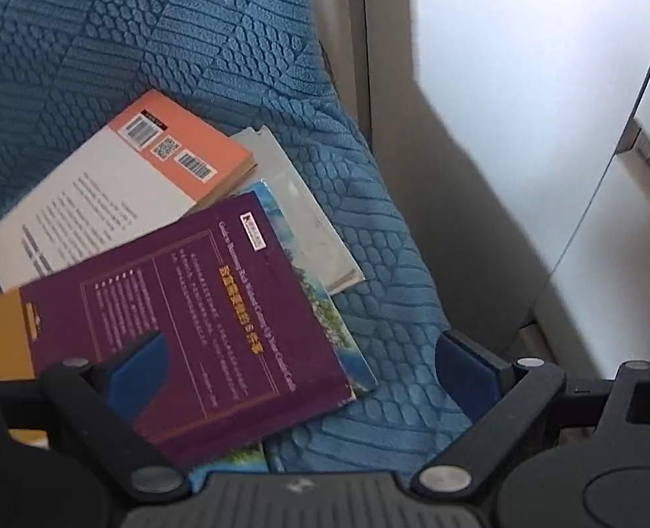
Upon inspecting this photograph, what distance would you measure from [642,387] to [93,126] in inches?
16.42

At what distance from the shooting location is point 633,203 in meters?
0.236

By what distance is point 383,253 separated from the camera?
0.303m

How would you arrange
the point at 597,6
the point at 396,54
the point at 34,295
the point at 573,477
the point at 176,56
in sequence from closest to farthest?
the point at 573,477 → the point at 597,6 → the point at 34,295 → the point at 176,56 → the point at 396,54

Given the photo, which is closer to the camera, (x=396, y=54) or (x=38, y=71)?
(x=38, y=71)

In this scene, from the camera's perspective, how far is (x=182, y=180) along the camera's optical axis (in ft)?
1.078

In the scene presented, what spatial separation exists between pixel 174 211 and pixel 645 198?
29.2 centimetres

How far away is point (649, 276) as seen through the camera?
0.781 ft

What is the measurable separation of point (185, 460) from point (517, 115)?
314 mm

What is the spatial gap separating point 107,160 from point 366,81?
0.306m

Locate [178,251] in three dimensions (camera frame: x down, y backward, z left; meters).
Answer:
(-0.007, -0.291, 0.090)

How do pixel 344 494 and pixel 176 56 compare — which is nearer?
pixel 344 494

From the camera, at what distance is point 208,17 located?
0.324 meters

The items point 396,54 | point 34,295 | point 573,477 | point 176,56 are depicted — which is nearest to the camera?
point 573,477

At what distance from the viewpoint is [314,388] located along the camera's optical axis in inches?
9.84

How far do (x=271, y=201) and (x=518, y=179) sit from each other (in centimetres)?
19.0

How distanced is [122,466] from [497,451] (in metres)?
0.053

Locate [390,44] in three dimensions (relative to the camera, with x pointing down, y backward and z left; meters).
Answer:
(-0.221, -0.456, -0.068)

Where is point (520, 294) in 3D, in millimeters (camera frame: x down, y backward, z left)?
(29, -407, -172)

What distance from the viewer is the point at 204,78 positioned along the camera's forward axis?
0.371 meters

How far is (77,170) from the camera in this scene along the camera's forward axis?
35.2 centimetres

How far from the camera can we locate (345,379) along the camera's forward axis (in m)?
0.252
